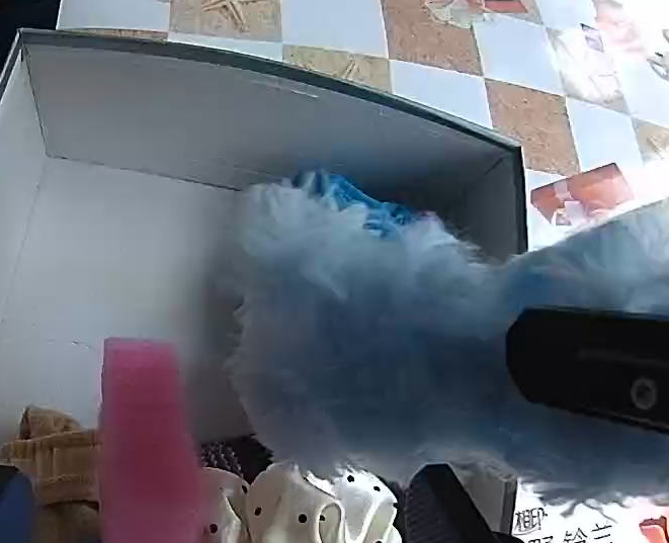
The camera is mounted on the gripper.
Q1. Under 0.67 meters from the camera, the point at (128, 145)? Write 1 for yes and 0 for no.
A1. 1

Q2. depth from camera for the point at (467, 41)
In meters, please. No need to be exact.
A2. Around 0.39 meters.

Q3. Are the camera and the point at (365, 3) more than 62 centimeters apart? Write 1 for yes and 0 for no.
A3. 0

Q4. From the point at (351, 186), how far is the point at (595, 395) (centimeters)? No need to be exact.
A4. Around 18 centimeters.

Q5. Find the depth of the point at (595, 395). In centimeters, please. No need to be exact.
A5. Around 10 centimeters.

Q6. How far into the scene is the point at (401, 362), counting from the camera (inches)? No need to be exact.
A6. Around 5 inches.

